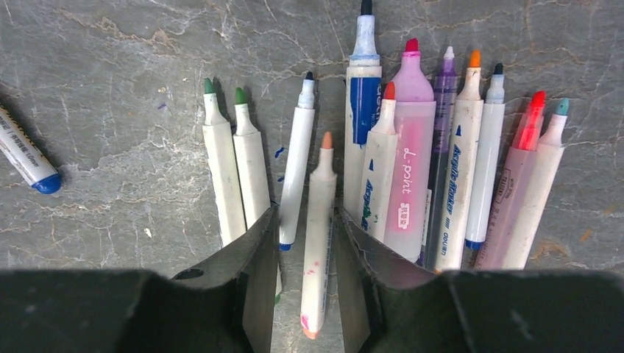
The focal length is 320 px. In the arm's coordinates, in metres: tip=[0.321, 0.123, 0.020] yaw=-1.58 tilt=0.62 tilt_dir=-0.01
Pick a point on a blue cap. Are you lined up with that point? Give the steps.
Blue cap: pixel (48, 185)
Where the gripper would land, going straight down: (307, 209)
Gap right in the picture ≈ -0.123 m
Gap up in the picture ≈ 0.013 m
Picture right, in the arm's axes = (cos(yaw), sin(yaw)) = (cos(-1.58), sin(-1.58)) = (-0.009, -1.000)
Picture up, in the arm's axes = (-sin(yaw), cos(yaw)) = (1.000, -0.009)
Move = gap right * picture right + gap up * picture up = -0.123 * (-0.009, -1.000) + 0.013 * (1.000, -0.009) = (0.014, 0.123) m
New position = tip + move = (0.321, 0.123) + (0.014, 0.123) = (0.335, 0.246) m
Distance to move = sqrt(0.014^2 + 0.123^2) = 0.124 m
Lined up (within 0.02 m)? 0.124 >= 0.02, so no
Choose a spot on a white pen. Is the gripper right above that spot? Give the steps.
White pen: pixel (217, 129)
Where the gripper would land, going straight down: (307, 209)
Gap right in the picture ≈ -0.039 m
Gap up in the picture ≈ 0.040 m
Picture right, in the arm's axes = (cos(yaw), sin(yaw)) = (cos(-1.58), sin(-1.58)) = (-0.009, -1.000)
Picture up, in the arm's axes = (-sin(yaw), cos(yaw)) = (1.000, -0.009)
Move = gap right * picture right + gap up * picture up = -0.039 * (-0.009, -1.000) + 0.040 * (1.000, -0.009) = (0.040, 0.039) m
New position = tip + move = (0.321, 0.123) + (0.040, 0.039) = (0.361, 0.162) m
Distance to move = sqrt(0.040^2 + 0.039^2) = 0.056 m
Lined up (within 0.02 m)? 0.056 >= 0.02, so no
